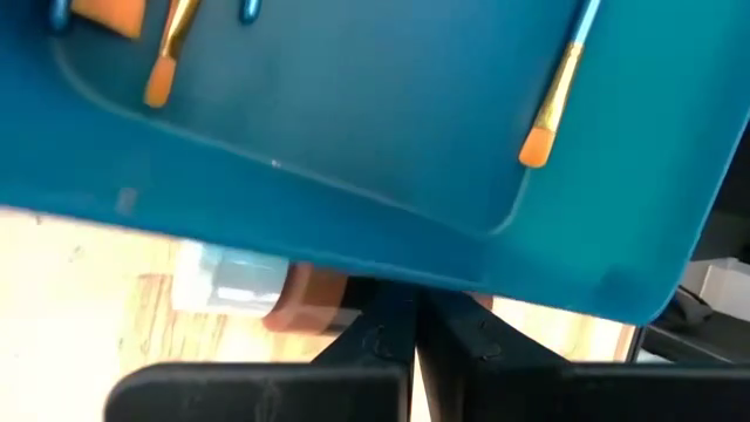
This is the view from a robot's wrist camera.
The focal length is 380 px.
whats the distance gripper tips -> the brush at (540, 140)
~79mm.
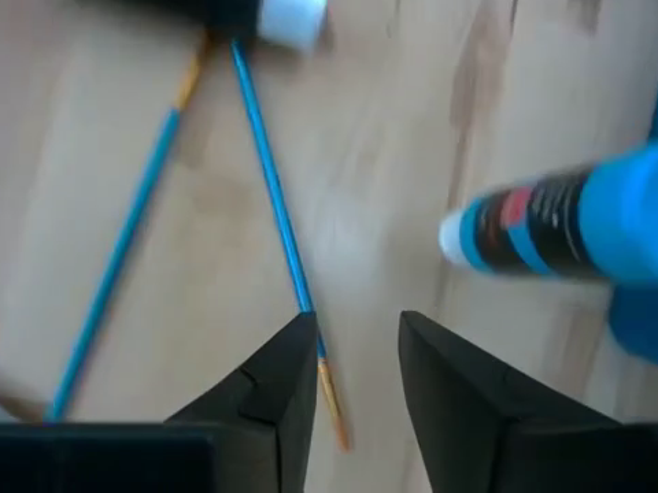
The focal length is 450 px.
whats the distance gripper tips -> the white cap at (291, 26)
~112mm.
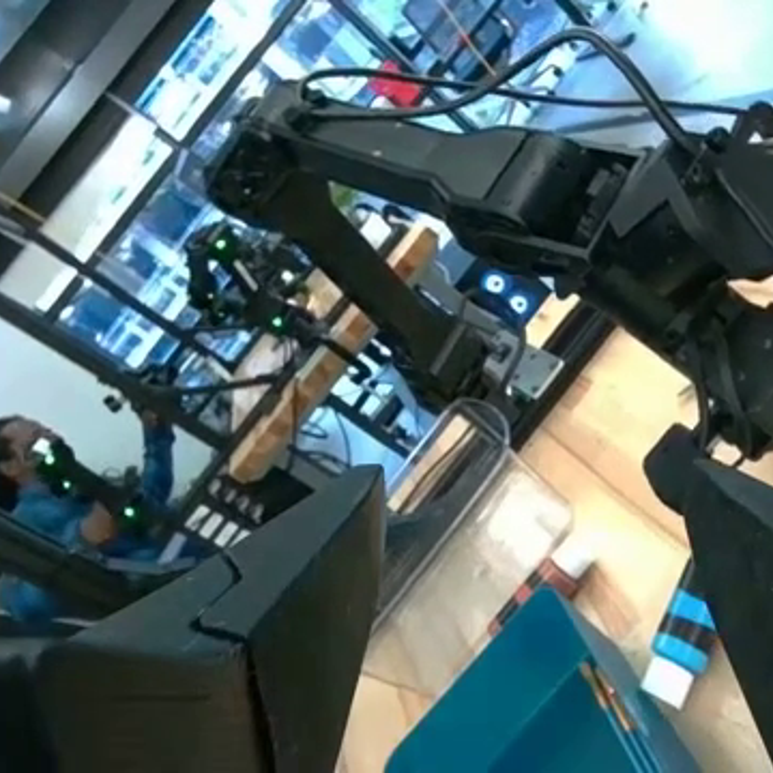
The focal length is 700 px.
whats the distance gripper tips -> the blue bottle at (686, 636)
~350mm.
